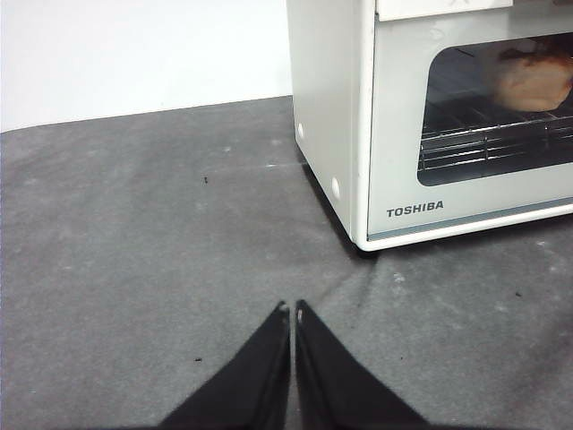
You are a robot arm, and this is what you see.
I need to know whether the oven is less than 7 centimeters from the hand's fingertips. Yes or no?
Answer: No
